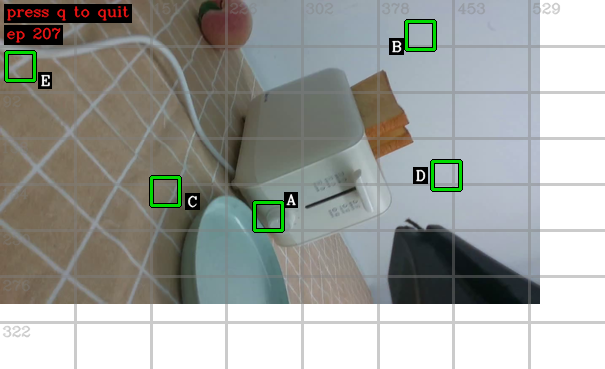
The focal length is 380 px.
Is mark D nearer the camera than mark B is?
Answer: No.
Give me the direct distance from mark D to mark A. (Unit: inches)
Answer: 24.0
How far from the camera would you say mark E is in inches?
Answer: 8.6
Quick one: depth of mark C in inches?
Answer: 12.9
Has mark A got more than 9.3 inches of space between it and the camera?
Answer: Yes.
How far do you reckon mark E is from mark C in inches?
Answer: 5.8
